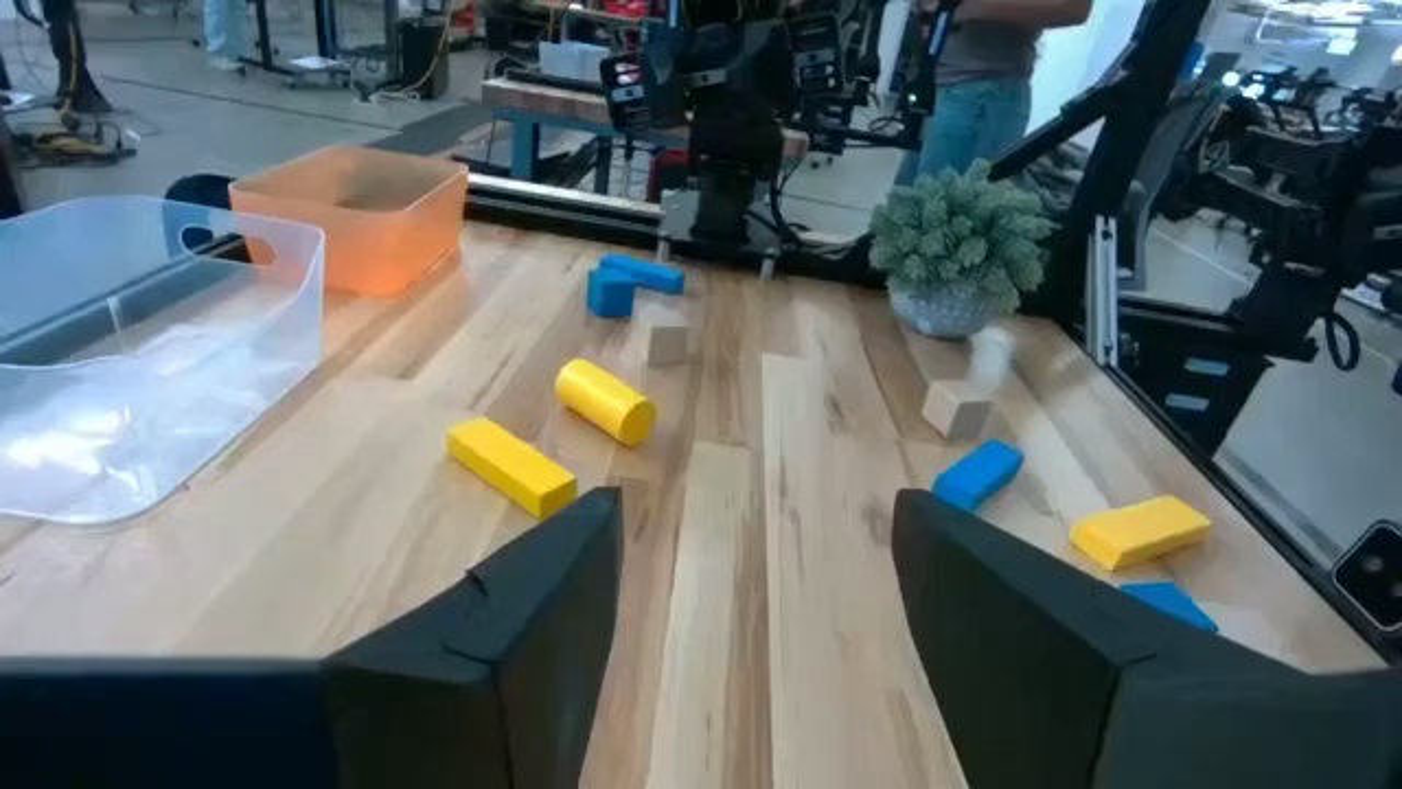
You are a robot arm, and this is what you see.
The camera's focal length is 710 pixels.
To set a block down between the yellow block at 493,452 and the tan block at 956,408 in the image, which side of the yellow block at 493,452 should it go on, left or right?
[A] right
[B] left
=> A
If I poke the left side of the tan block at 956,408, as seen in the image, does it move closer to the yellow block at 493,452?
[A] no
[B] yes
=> A
